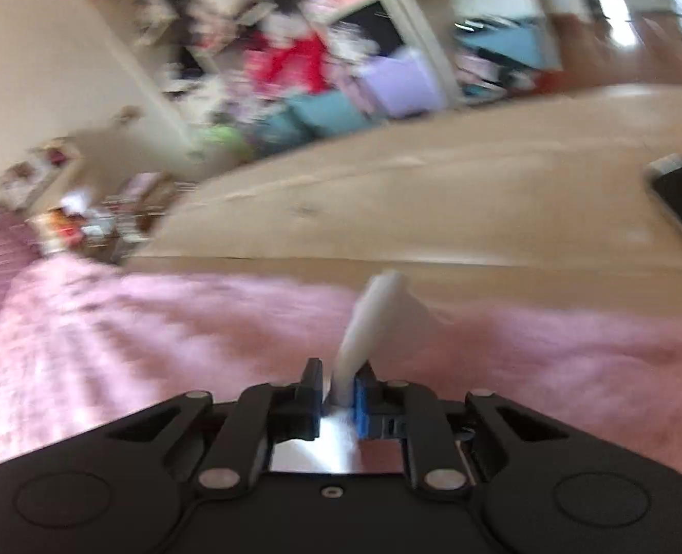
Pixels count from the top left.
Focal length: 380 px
What's the depth of point (x=470, y=63) in this frame (m)?
=> 1.34 meters.
Point (x=106, y=18) — depth (m)?
=> 1.63 meters.
Can you tell how far point (x=191, y=218) is from the camera (m)?
=> 0.83 meters.
Give an estimate of the distance between point (x=10, y=308) and point (x=234, y=71). (Unit: m)
=> 1.60 meters.
Give me the depth of point (x=108, y=397). (Unit: m)
=> 0.32 meters.
Please report the distance between the lens and point (x=578, y=20). (Unit: m)
=> 1.39 meters.
Say how far point (x=578, y=20) is from point (x=470, y=63). (Unit: m)
=> 0.90 meters.
which is nearer, point (x=10, y=308) or point (x=234, y=71)
=> Point (x=10, y=308).
